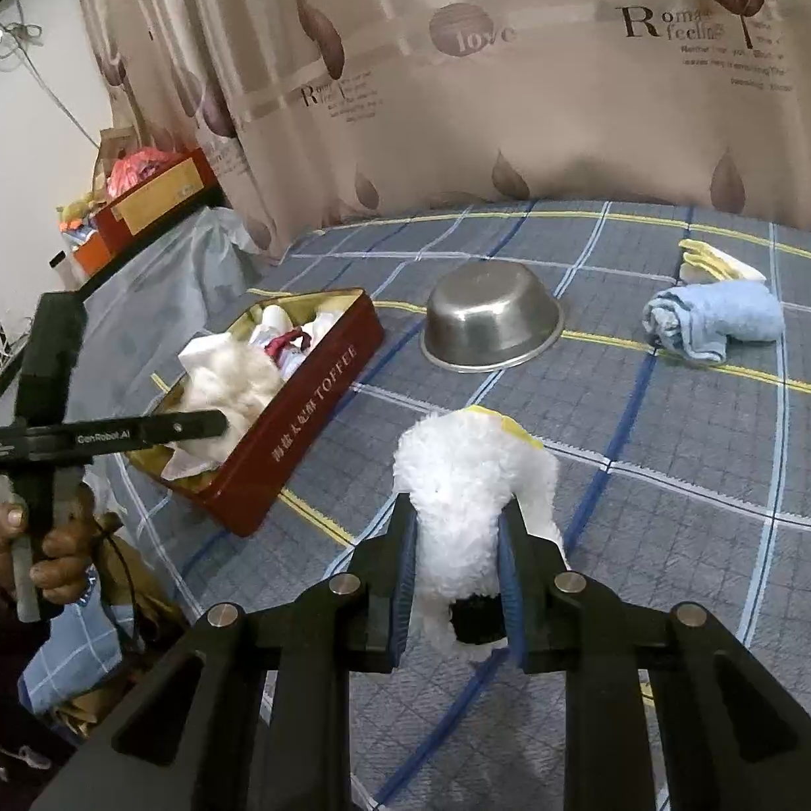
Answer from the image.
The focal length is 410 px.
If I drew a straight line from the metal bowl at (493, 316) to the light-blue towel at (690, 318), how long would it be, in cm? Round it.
14
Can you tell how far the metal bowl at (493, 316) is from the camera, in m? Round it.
0.30
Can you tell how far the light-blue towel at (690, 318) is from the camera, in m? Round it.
0.23
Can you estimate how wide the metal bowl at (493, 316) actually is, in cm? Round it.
11
